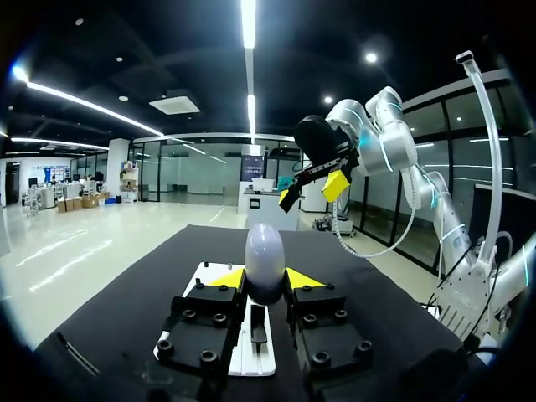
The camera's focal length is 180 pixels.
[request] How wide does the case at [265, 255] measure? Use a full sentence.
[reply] In reality, the case at [265, 255] is 2.4 centimeters wide.
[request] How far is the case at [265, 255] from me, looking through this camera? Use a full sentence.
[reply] From where the picture was taken, the case at [265, 255] is about 9.6 centimeters away.
